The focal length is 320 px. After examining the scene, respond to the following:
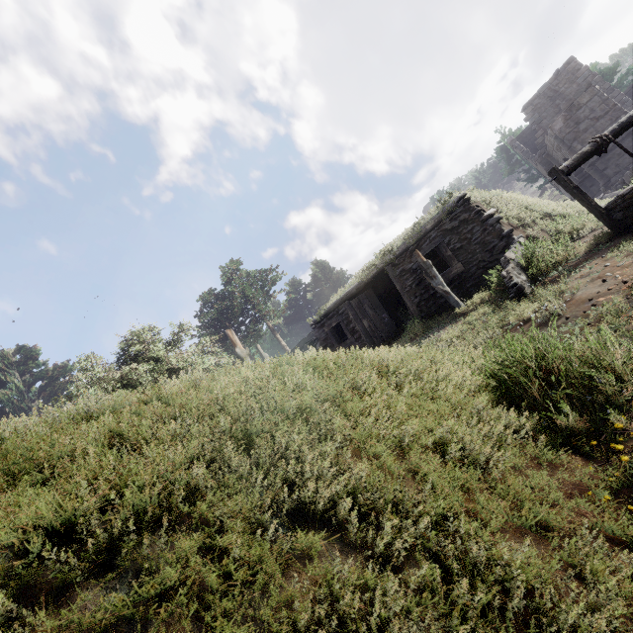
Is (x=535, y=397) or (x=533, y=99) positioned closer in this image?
(x=535, y=397)

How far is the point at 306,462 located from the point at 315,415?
53cm

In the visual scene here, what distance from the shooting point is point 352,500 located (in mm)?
1801

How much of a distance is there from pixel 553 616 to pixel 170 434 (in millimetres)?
2244

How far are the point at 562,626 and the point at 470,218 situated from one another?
393 inches

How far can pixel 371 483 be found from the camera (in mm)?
2068

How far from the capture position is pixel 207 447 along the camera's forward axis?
2035 mm

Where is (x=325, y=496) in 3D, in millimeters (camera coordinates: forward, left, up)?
(1987, -59, -1127)

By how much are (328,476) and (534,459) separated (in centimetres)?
175

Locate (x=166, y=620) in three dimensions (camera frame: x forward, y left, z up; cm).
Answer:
(133, 63, -128)

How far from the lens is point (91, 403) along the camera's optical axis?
106 inches

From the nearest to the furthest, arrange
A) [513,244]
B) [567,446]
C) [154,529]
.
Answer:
[154,529] → [567,446] → [513,244]

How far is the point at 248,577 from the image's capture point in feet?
4.85

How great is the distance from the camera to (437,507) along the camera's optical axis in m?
1.92

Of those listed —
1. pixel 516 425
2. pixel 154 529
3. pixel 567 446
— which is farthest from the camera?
pixel 516 425

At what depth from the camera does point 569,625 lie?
53.6 inches

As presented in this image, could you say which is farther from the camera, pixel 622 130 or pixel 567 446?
pixel 622 130

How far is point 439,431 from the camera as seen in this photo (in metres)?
2.60

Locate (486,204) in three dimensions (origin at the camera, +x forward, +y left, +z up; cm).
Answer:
(991, -531, 351)

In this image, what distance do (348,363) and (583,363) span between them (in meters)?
2.16

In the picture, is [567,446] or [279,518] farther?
[567,446]

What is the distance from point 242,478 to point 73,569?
2.82 ft

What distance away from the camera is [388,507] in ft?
6.21
